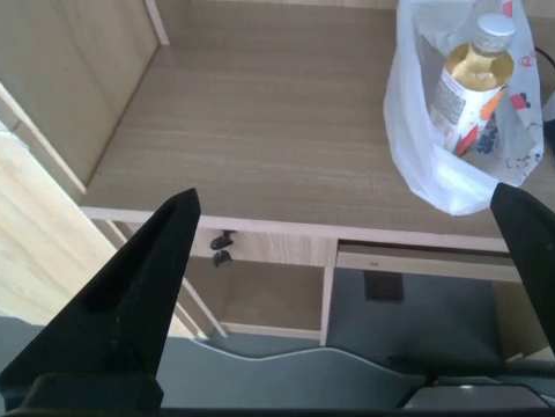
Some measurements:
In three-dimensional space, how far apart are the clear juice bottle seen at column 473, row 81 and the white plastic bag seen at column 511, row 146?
around 11.7 cm
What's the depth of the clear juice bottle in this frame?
around 39.9 cm
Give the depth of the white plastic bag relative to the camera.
around 46.9 cm
